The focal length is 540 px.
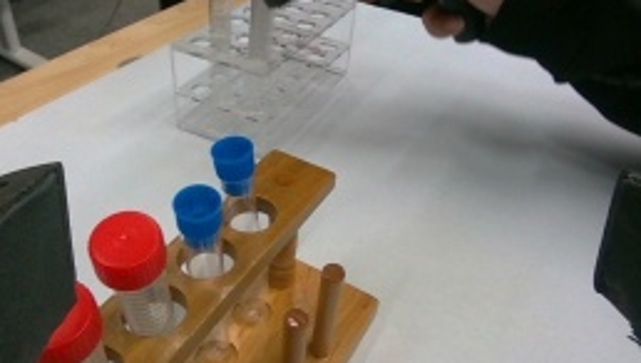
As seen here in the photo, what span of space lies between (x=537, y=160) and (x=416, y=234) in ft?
0.451

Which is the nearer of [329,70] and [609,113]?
[609,113]

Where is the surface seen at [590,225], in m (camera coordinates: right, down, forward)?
(0.178, 0.029, 0.371)

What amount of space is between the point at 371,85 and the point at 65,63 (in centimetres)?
30.9

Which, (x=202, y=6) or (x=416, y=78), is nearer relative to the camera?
(x=416, y=78)

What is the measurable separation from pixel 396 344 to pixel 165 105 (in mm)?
276

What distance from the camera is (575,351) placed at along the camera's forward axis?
293 millimetres

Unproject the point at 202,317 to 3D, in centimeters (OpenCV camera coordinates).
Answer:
(-4.1, 4.7, 18.6)

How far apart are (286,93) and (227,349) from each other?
0.761ft

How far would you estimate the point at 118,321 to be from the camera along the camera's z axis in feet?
0.592

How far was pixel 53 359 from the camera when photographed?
0.418 ft

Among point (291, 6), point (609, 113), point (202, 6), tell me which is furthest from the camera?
point (202, 6)

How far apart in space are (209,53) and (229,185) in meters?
0.193

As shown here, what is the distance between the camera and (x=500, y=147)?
434 mm

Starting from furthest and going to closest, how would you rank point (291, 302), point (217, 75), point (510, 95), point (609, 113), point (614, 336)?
point (510, 95) > point (217, 75) > point (609, 113) > point (614, 336) > point (291, 302)

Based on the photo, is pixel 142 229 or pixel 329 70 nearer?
pixel 142 229

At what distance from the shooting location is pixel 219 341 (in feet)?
0.810

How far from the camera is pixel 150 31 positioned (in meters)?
0.600

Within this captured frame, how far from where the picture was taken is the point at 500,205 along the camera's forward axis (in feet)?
1.244

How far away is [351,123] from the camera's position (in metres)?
0.446

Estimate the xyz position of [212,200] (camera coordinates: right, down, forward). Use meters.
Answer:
(-0.037, 0.006, 0.181)

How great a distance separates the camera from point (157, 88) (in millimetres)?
466

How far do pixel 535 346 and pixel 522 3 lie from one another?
193mm
